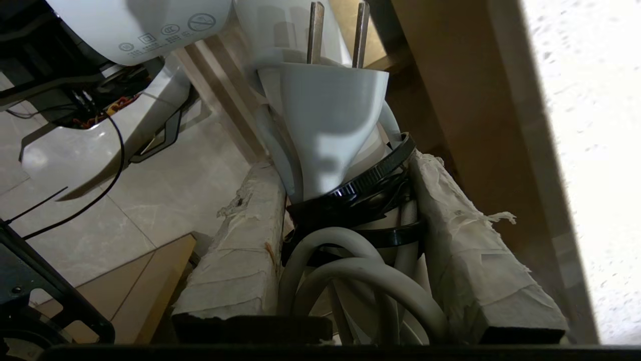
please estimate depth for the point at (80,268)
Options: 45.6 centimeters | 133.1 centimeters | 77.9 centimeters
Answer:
133.1 centimeters
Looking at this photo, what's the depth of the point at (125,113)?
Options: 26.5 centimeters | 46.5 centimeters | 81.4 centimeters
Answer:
81.4 centimeters
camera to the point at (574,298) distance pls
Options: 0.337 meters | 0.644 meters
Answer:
0.337 meters
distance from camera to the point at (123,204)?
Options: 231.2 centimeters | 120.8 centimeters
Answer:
120.8 centimeters
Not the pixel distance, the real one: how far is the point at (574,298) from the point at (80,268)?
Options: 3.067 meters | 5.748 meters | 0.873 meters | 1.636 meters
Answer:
1.636 meters
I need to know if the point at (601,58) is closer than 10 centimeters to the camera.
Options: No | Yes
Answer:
No
